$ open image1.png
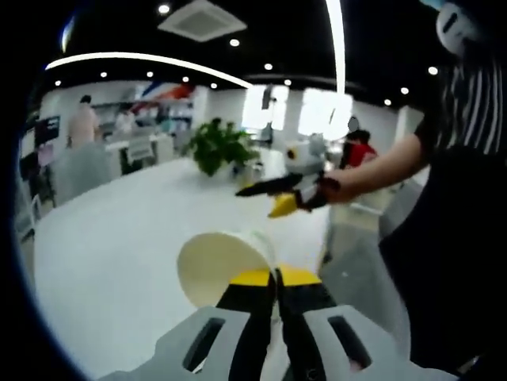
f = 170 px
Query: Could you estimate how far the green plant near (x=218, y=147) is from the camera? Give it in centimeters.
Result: Approximately 71.4 centimetres.
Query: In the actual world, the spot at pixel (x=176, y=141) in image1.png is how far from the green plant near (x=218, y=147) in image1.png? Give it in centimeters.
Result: Looks like 260.5 centimetres.
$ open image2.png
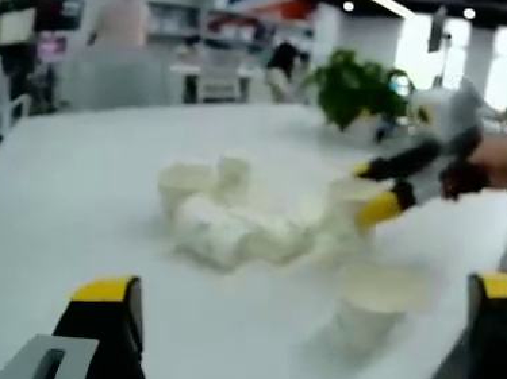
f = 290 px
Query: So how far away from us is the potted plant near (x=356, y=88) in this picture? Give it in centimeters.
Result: Close to 73.8 centimetres.
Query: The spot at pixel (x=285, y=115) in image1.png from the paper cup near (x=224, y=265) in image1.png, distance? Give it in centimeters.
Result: I'd say 569.2 centimetres.
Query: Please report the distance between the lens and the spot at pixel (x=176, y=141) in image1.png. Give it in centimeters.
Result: Looks like 268.7 centimetres.
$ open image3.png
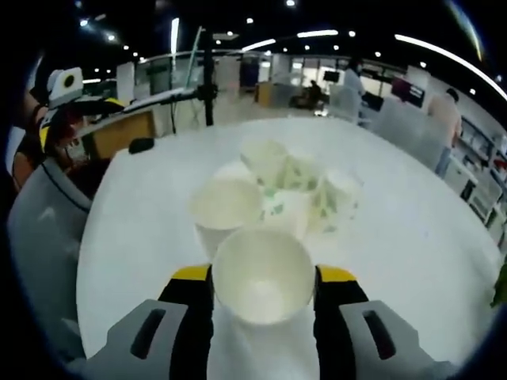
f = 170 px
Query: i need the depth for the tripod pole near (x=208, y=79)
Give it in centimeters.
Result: Roughly 55.9 centimetres.
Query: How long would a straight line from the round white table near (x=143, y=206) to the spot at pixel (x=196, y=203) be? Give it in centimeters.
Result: Roughly 17.3 centimetres.
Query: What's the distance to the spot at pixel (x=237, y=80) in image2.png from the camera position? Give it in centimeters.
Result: Looks like 303.9 centimetres.
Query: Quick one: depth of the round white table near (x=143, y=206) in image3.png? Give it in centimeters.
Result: It's roughly 24.2 centimetres from the lens.
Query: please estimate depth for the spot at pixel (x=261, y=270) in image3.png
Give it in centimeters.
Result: Somewhere near 10.6 centimetres.
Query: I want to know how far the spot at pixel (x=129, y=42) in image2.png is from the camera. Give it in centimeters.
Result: 203.3 centimetres, roughly.
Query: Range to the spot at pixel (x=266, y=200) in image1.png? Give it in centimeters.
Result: Somewhere near 75.0 centimetres.
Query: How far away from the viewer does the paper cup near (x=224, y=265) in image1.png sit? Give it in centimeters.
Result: 10.1 centimetres or so.
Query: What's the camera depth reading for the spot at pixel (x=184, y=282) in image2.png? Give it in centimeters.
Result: Somewhere near 32.1 centimetres.
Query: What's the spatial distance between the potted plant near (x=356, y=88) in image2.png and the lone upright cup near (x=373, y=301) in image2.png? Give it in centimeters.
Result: About 68.2 centimetres.
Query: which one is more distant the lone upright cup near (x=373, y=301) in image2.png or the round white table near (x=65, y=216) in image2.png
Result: Looks like the round white table.
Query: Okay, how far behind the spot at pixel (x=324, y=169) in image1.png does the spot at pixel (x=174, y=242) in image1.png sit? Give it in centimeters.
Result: Around 8.1 centimetres deeper.
